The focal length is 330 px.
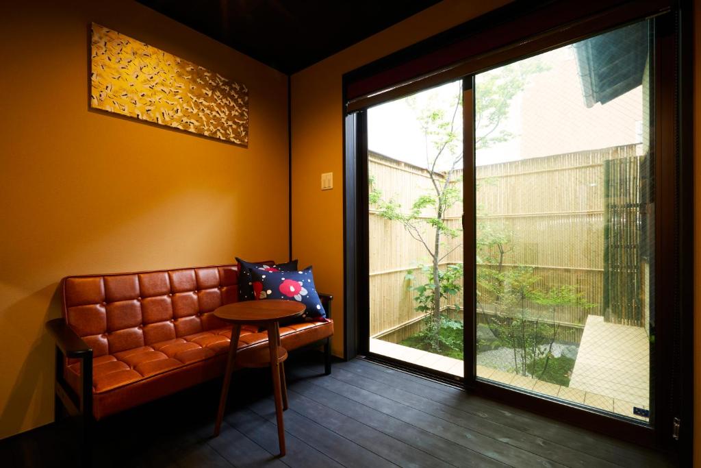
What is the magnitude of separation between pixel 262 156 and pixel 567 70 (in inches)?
89.0

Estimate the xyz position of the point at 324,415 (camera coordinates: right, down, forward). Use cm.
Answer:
(-15, 103, 187)

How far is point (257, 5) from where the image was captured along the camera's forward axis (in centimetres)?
219

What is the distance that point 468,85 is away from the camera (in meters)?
2.10

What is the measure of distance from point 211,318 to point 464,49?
2413 millimetres

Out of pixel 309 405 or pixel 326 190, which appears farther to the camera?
pixel 326 190

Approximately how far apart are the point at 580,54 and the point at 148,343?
117 inches

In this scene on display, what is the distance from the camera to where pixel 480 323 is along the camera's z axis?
212 cm

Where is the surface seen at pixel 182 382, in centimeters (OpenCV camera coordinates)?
(-84, 74, 163)

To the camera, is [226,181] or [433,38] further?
[226,181]

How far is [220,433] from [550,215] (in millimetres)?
2167

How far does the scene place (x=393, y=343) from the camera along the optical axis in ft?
10.3

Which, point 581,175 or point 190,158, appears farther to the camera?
point 190,158

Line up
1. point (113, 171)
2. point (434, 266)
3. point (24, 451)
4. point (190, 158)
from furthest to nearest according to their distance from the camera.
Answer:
point (434, 266) > point (190, 158) > point (113, 171) > point (24, 451)

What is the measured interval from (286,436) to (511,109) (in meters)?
2.27

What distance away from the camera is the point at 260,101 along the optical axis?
9.38 feet

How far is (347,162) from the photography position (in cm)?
268

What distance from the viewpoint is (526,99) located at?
6.53 ft

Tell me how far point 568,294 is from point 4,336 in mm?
2996

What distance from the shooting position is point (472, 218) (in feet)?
6.94

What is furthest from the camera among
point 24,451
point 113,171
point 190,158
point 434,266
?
point 434,266

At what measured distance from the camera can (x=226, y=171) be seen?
2.61m

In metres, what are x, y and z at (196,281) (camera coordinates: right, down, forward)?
(-1.07, 0.33, 2.27)
